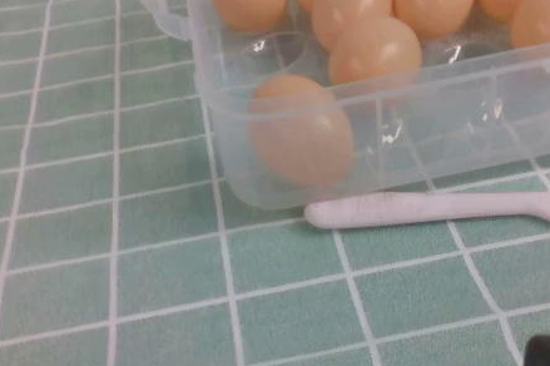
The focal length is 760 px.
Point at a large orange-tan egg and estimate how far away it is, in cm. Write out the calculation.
Location: (305, 147)
Edge pixels: (251, 130), (351, 130)
Apparent size = 351 - 251 = 100 px
Actual size ≈ 4.0 cm
Distance from the camera = focal length · actual size / apparent size = 760 · 4.0 / 100 = 30.4 cm
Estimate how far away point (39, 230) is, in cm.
35.7
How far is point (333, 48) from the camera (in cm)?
37.8
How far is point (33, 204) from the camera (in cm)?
37.2
